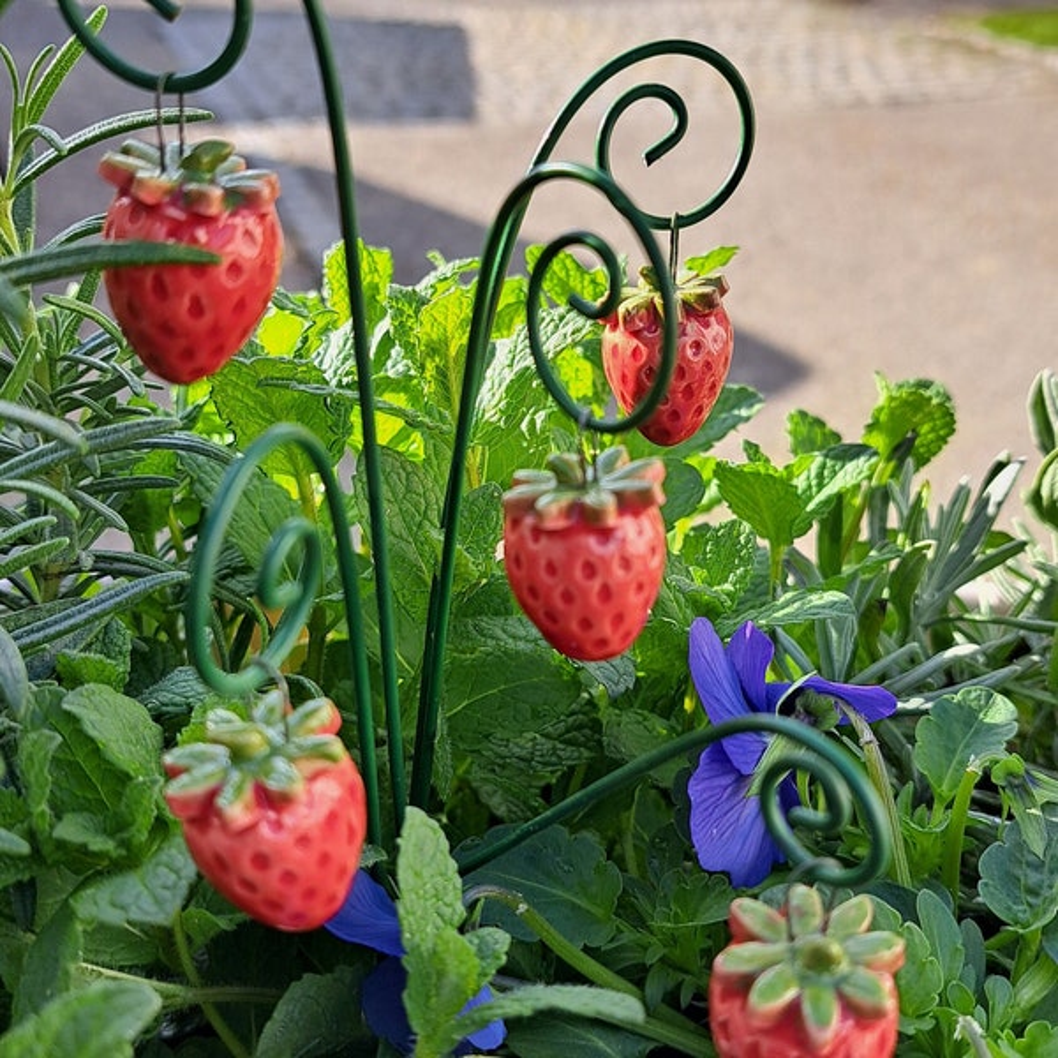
distance from camera to the red ceramic strawberry seen at column 203, row 221? -> 18.1 in.
I need the actual distance from the red ceramic strawberry seen at column 203, row 221 to pixel column 492, row 545, not the on-screen one. -> 5.7 in.
depth check: pixel column 152, row 253 beyond pixel column 485, row 591? True or false? -> False.
Let me know the depth of pixel column 901, row 589. -> 26.9 in.
